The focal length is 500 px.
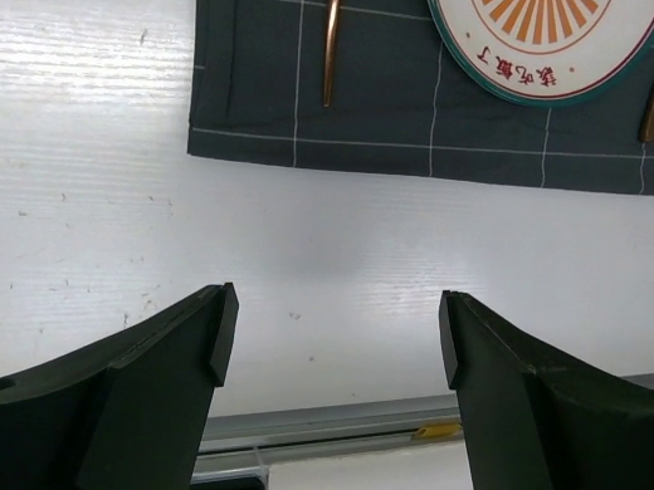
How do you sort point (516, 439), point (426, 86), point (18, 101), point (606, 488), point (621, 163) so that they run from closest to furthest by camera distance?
1. point (606, 488)
2. point (516, 439)
3. point (18, 101)
4. point (426, 86)
5. point (621, 163)

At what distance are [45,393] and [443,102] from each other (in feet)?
1.071

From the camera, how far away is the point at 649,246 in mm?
431

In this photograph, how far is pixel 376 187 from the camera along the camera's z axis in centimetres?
35.9

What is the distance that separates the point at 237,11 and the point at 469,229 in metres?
0.228

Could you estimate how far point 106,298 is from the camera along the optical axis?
34.2cm

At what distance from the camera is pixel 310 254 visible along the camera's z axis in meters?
0.364

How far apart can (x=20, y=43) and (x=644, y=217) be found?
0.483m

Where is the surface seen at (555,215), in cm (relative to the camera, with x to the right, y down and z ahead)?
(18.9, -2.5, 39.9)

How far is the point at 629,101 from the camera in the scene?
0.379m

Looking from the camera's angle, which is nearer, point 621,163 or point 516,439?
point 516,439

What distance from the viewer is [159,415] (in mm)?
104

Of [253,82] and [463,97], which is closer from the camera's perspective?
[253,82]

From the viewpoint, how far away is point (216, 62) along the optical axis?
0.306m

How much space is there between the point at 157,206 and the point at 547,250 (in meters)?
0.309

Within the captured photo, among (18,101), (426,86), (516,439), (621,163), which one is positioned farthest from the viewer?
(621,163)

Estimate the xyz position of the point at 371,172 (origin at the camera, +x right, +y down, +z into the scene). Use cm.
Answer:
(3.2, -5.1, 34.9)

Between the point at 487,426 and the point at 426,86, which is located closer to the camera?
the point at 487,426

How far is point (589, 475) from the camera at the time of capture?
5.8cm

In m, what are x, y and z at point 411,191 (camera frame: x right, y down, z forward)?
(0.063, -0.040, 0.366)

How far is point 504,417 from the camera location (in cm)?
9.1

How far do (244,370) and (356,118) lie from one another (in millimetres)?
205

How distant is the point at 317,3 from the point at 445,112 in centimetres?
11.4
